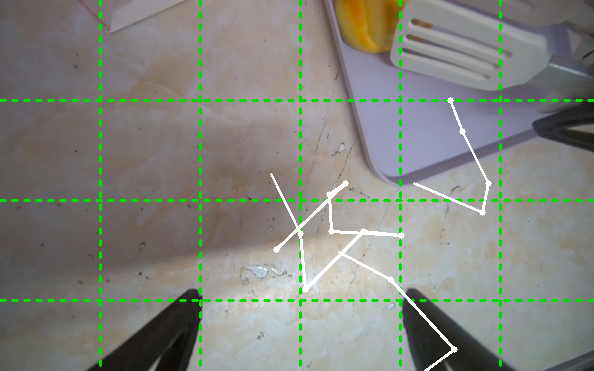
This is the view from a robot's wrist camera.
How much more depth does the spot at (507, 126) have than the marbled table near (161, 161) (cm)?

About 6.8cm further away.

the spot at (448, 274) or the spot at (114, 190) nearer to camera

The spot at (114, 190) is in front.

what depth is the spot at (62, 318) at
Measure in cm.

About 13.8cm from the camera.

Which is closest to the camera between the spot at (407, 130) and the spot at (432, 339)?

It looks like the spot at (432, 339) is nearer.

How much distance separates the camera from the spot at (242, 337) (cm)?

16.3cm or so.

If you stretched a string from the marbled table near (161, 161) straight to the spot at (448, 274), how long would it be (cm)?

Looks like 27.1cm.

